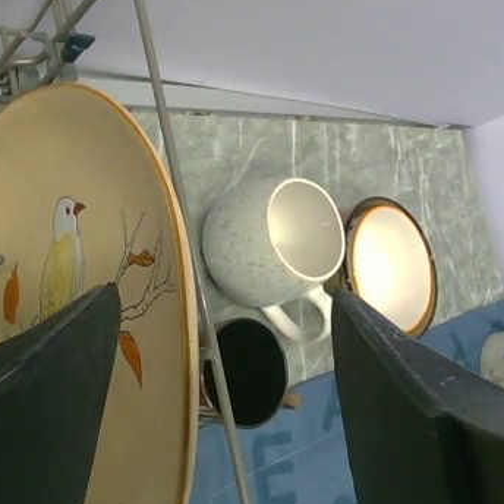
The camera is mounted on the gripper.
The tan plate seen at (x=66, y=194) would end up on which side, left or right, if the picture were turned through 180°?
right
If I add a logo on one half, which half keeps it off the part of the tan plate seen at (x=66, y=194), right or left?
right
